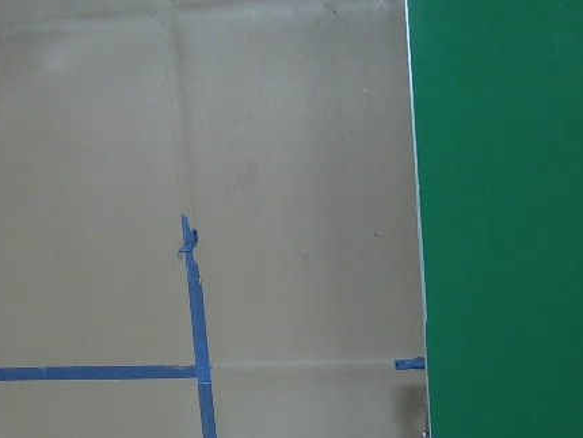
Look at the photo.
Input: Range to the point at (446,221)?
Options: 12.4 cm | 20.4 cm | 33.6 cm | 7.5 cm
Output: 33.6 cm
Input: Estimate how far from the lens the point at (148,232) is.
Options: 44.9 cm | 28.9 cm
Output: 44.9 cm
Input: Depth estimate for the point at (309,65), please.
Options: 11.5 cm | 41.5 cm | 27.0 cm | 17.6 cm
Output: 41.5 cm
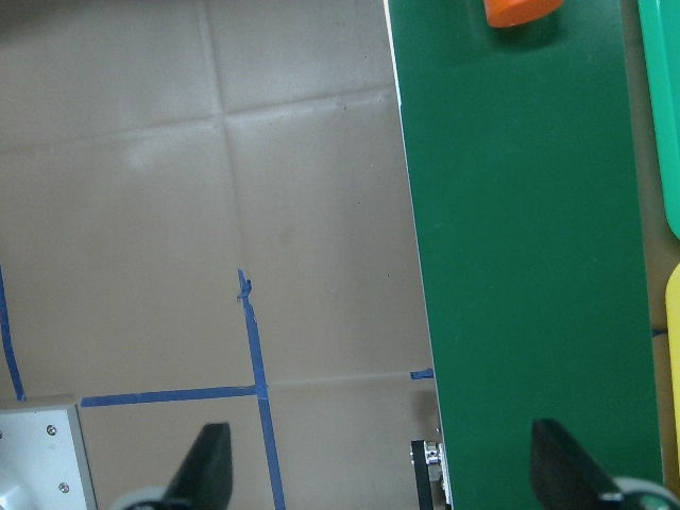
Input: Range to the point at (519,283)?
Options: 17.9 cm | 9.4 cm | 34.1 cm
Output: 34.1 cm
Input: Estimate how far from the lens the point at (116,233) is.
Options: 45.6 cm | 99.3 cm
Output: 45.6 cm
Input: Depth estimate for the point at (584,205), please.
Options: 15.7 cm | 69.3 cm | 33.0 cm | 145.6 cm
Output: 33.0 cm
